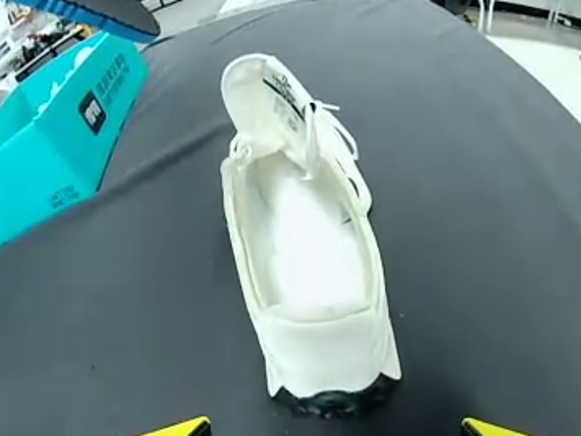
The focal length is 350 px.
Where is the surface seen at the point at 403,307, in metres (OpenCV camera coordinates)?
(0.084, 0.065, 0.239)

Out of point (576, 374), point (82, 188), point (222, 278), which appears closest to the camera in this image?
point (576, 374)

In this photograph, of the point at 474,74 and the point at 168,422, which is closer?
the point at 168,422

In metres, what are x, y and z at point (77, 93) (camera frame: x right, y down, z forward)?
(-0.293, -0.186, 0.388)

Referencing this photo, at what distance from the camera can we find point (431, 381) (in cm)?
20.1

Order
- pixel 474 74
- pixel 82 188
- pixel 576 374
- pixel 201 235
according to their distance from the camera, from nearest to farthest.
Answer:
1. pixel 576 374
2. pixel 201 235
3. pixel 82 188
4. pixel 474 74

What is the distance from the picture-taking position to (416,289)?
9.68 inches

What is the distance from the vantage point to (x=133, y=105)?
54.8 cm

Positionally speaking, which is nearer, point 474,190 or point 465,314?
point 465,314

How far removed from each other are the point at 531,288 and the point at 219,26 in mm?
812

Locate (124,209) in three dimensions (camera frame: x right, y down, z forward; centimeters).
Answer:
(-19.4, -1.8, 37.4)

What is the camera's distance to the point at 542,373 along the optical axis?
0.599 feet

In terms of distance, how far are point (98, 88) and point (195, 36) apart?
36.4cm

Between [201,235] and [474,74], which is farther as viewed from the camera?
[474,74]

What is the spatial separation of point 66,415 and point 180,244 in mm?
203

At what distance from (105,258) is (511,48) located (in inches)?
115.51

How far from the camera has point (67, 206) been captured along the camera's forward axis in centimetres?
40.4

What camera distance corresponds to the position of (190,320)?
0.268 m

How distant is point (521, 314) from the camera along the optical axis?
21.5cm

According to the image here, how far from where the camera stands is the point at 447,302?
0.234 metres

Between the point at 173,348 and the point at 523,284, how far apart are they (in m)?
0.291

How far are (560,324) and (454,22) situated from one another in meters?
0.641

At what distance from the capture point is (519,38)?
7.274 ft
